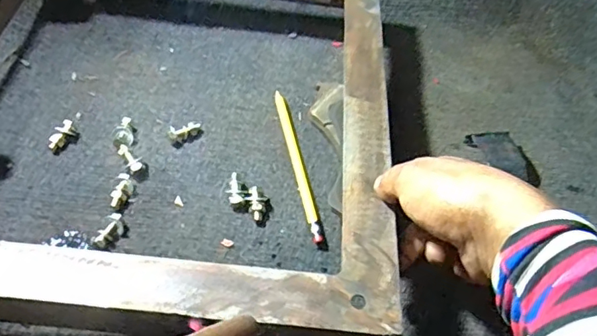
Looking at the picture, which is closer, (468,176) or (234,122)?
(468,176)

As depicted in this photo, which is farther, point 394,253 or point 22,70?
point 22,70

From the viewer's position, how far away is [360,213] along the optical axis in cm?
36.4

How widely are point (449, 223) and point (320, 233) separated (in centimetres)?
15.2

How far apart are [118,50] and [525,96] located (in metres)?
0.435

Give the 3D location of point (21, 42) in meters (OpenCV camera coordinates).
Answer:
(-0.288, -0.130, 0.546)

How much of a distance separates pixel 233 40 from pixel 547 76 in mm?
351

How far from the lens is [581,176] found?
0.487 m

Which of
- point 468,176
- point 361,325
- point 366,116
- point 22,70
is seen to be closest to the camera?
point 468,176

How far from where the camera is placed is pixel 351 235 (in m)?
0.351

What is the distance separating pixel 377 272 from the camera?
334 millimetres

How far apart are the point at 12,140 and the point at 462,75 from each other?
45.8cm

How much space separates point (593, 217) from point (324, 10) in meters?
0.369

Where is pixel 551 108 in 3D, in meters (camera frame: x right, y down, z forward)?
(0.262, -0.061, 0.544)

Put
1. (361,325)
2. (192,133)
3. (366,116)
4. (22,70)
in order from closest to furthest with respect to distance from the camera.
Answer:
(361,325), (366,116), (192,133), (22,70)

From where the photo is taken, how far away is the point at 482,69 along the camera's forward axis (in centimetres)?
59.0

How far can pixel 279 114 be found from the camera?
497 mm

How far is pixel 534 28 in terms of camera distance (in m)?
0.636

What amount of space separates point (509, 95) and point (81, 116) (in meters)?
0.432

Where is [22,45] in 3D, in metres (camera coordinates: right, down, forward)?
(-0.286, -0.127, 0.545)

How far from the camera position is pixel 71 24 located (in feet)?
1.912

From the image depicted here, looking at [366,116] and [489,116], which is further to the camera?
[489,116]

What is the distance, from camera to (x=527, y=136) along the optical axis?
514 millimetres
